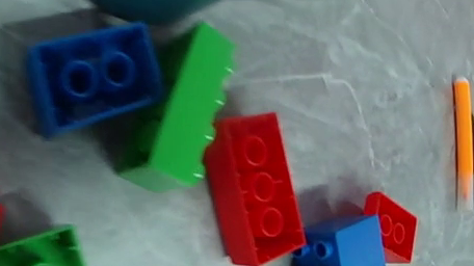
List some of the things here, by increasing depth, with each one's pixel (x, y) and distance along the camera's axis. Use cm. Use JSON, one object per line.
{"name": "blue toy brick", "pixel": [78, 81], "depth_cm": 14.3}
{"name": "red toy brick", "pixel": [257, 210], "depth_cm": 19.0}
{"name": "red toy brick", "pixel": [398, 227], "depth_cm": 26.5}
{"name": "orange marker", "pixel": [462, 89], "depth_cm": 40.6}

